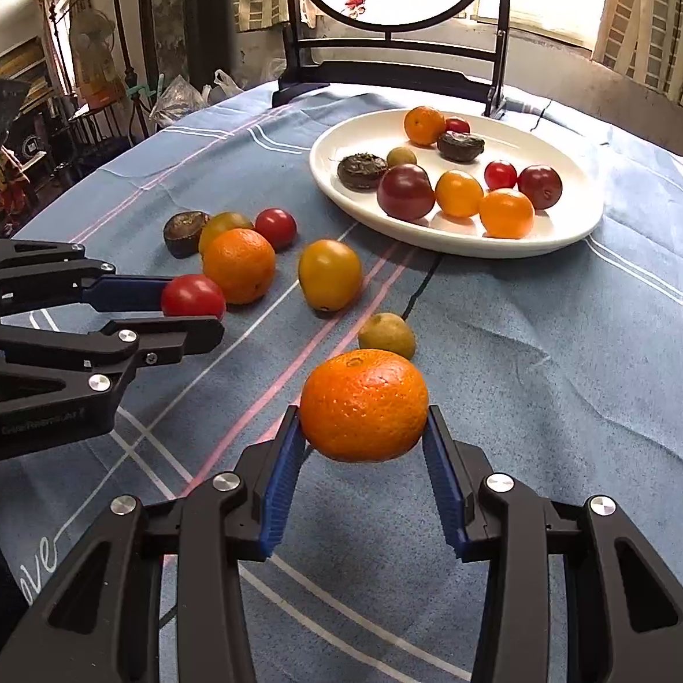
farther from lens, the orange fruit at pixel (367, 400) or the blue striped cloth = blue striped cloth
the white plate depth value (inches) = 9.7
